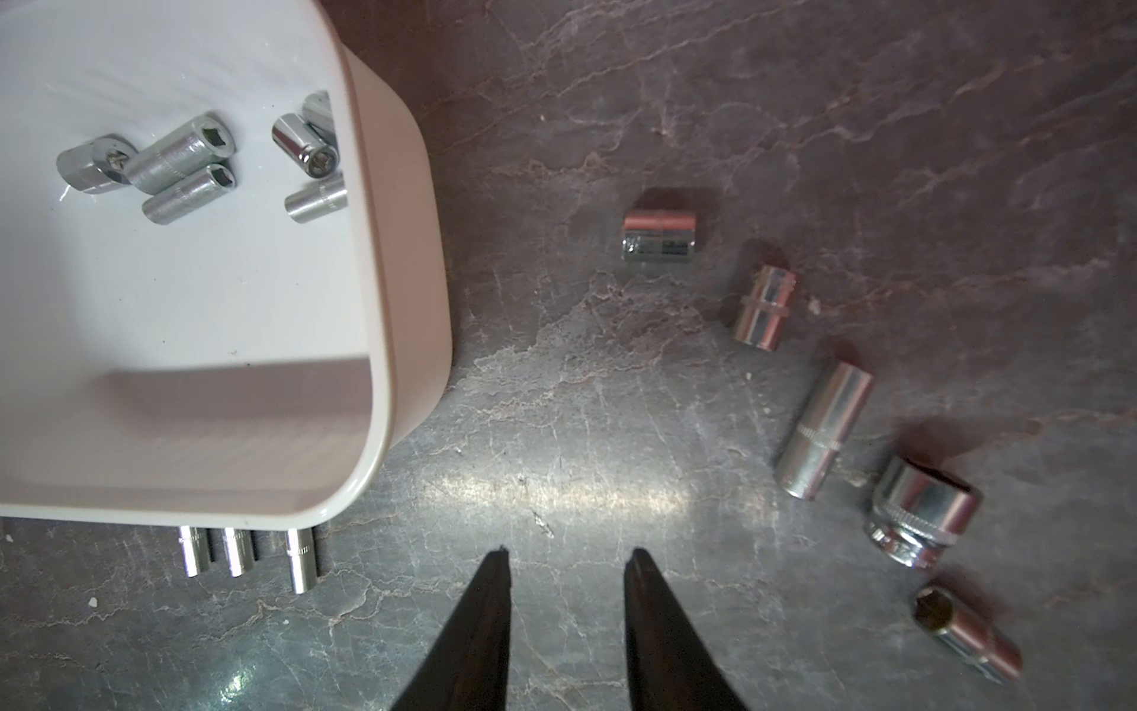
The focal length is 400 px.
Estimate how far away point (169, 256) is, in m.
0.204
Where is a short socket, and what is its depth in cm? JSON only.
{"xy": [310, 151], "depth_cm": 16.5}
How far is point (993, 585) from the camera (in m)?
0.146
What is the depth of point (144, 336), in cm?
21.6
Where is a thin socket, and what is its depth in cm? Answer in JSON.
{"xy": [838, 398], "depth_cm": 13.6}
